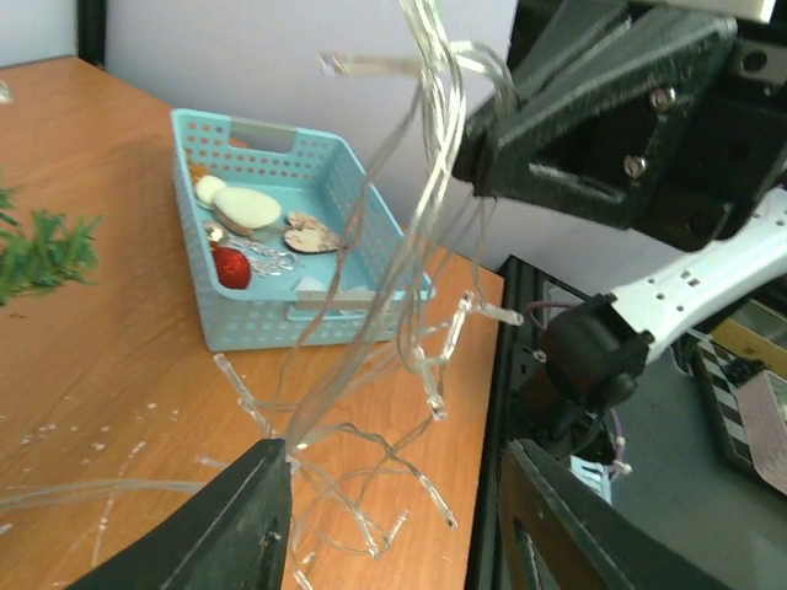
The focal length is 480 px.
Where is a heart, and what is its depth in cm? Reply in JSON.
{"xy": [308, 236], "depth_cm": 57.3}
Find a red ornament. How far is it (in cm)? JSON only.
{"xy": [234, 267], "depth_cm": 43.8}
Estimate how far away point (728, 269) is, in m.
0.407
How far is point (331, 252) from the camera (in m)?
0.580
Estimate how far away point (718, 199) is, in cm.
15.5
